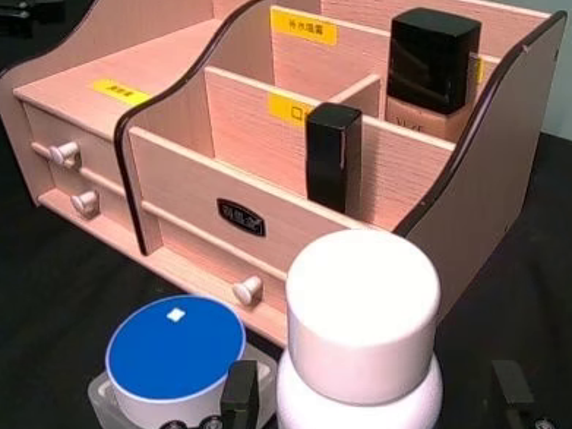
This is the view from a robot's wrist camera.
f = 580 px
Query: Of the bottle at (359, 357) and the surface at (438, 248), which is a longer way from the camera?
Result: The surface at (438, 248).
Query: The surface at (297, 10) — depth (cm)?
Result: Around 34.7 centimetres.
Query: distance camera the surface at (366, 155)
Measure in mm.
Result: Around 281 millimetres.
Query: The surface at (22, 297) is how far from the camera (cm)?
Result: Around 33.8 centimetres.
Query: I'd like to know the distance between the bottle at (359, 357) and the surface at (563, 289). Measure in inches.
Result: Around 9.5 inches.
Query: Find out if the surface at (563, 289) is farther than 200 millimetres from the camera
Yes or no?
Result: Yes.
